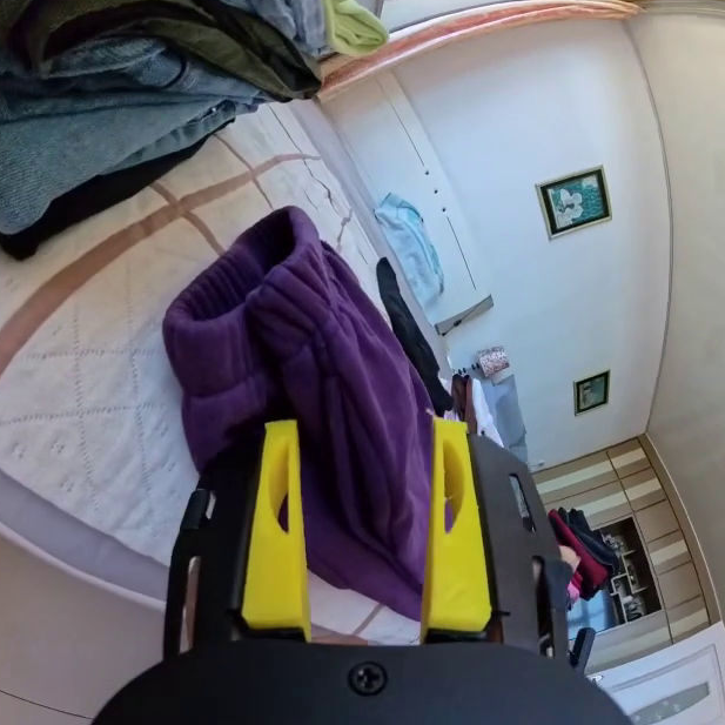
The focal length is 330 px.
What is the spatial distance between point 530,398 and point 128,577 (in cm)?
444.8

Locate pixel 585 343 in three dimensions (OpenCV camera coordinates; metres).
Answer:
(2.599, -0.321, 3.394)

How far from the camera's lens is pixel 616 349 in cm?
341.5

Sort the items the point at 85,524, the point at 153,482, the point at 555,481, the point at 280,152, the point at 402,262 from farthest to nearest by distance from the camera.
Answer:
the point at 555,481
the point at 402,262
the point at 280,152
the point at 153,482
the point at 85,524

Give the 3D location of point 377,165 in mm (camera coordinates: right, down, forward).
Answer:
(125, -1559, 2396)

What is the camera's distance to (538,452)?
4.63 metres

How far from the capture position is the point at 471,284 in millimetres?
3016

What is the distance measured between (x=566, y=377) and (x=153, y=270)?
4.43 m

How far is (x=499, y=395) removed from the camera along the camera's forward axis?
11.485ft

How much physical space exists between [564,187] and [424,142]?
1286 millimetres

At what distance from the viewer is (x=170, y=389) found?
18.8 cm

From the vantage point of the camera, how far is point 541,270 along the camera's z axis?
2.94 m

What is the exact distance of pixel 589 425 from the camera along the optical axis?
4.24m

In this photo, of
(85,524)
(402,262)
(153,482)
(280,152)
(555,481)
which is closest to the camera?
(85,524)

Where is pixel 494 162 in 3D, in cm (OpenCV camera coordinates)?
(106.5, -168.2, 238.7)

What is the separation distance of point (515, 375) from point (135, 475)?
159.19 inches

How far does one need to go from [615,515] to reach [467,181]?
4.97 metres

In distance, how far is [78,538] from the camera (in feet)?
0.37

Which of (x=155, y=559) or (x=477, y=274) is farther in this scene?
(x=477, y=274)

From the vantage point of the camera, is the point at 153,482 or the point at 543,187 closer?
the point at 153,482

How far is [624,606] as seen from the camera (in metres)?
2.98

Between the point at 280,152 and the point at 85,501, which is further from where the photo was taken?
the point at 280,152

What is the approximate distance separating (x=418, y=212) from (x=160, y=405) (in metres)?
2.76
